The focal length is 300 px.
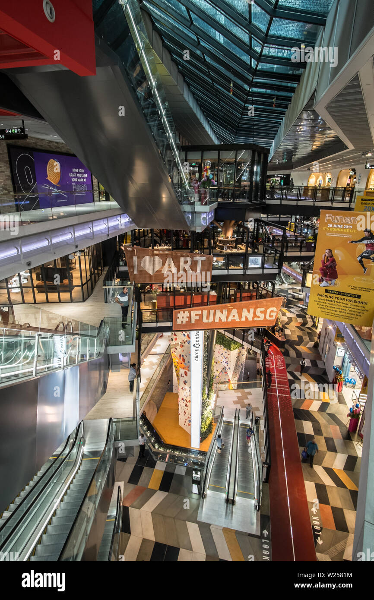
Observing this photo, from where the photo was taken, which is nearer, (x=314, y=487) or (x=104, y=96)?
(x=104, y=96)

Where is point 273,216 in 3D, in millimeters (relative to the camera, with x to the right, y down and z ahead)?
(7765, -7455, 27266)

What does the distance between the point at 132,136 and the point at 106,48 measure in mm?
1553

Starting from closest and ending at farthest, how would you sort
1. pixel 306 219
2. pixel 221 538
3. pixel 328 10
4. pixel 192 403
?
pixel 328 10, pixel 221 538, pixel 192 403, pixel 306 219

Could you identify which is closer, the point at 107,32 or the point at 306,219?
the point at 107,32

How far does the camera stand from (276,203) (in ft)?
54.5

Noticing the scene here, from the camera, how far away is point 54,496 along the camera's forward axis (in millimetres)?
5867

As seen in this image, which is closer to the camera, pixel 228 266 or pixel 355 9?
pixel 355 9

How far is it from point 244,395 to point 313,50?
542 inches

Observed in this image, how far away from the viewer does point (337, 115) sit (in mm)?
7551

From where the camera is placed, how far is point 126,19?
13.8ft

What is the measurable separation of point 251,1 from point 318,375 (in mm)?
15420

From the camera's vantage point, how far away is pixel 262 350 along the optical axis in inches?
632

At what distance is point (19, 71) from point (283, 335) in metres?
18.8

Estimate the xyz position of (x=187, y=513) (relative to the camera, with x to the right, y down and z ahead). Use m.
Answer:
(0.01, 6.65, 9.47)

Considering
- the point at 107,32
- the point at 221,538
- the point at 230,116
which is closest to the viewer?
the point at 107,32

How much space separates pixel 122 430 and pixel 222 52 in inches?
420

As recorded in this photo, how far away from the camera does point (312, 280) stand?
7.52 m

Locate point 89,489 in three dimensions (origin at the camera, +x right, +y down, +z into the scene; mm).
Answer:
(-1746, 3379, 5426)

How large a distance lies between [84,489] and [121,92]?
7.47m

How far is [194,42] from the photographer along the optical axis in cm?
751

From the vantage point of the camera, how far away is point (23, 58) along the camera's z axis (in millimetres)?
2951

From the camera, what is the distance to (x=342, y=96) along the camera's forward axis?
6.04m
